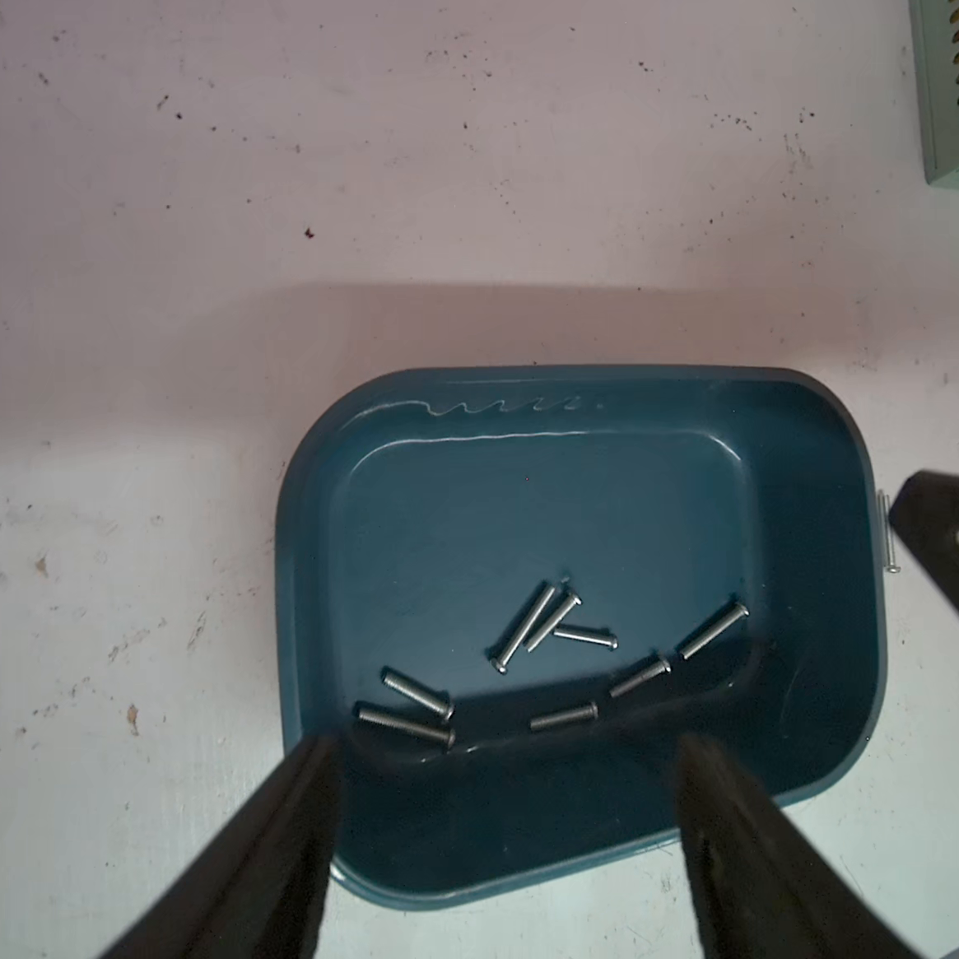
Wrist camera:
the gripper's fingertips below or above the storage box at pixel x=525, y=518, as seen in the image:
below
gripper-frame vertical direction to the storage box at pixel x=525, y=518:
down
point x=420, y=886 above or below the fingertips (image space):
below
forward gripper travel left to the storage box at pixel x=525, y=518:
16 cm
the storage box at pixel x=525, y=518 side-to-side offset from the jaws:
right 1 cm
